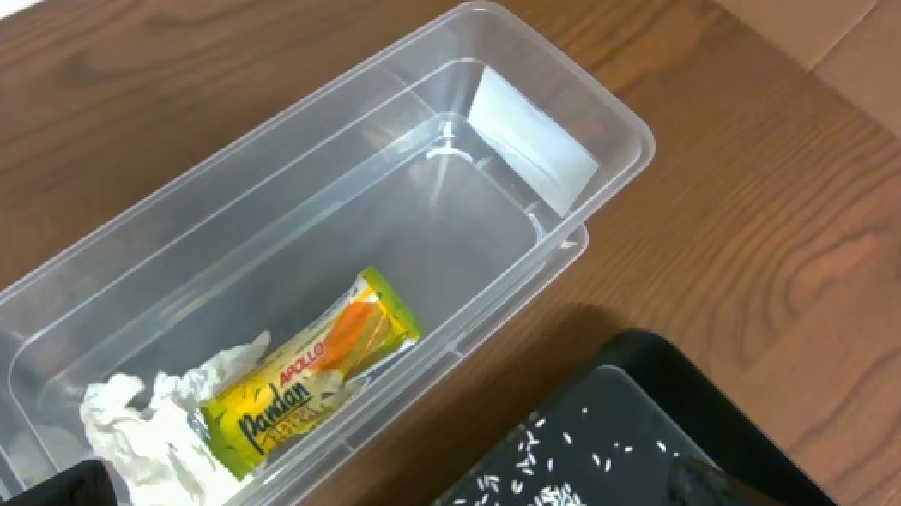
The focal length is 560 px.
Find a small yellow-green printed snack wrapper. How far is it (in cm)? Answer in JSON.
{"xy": [297, 388], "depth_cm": 30.4}
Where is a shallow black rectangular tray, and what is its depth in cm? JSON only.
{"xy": [640, 410], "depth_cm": 32.3}
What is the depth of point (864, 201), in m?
0.40
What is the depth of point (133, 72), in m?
0.41
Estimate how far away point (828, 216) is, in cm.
38.9
